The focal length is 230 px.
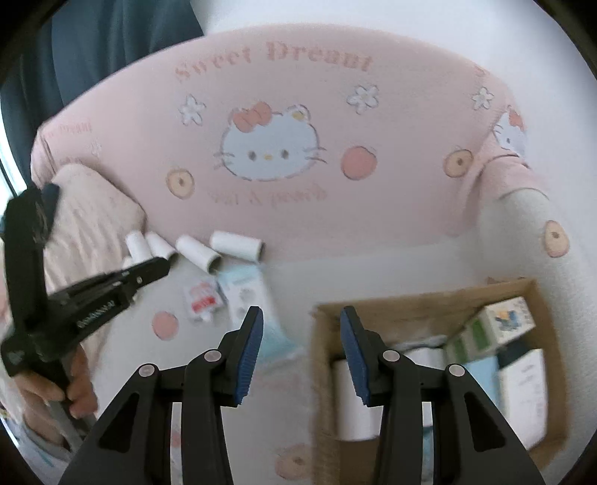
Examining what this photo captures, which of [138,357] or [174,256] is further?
[174,256]

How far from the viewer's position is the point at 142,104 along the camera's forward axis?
29.6cm

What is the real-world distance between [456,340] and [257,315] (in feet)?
0.924

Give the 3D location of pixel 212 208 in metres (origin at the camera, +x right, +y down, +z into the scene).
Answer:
(-0.178, -0.088, 0.450)

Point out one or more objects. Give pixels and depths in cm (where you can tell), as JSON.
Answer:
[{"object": "cardboard box", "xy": [325, 373]}, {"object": "pink pillow", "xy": [86, 224]}, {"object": "pink Hello Kitty headboard", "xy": [269, 149], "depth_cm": 39.5}]

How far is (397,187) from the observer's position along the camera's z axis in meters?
0.419

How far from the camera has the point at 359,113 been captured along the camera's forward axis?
34.5 centimetres

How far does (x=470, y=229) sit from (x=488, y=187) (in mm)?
107

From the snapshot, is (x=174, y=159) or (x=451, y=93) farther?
(x=174, y=159)

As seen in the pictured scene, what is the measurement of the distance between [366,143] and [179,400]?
0.438m

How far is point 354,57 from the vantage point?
0.274 metres

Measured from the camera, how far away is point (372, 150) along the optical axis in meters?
0.385

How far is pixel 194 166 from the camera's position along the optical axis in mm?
404

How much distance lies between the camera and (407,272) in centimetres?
42.3

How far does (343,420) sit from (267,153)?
0.433 metres

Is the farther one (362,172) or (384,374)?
(362,172)

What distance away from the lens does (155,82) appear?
0.923 feet

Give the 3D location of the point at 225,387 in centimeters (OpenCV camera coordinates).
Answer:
(-2.4, 4.6, 6.5)
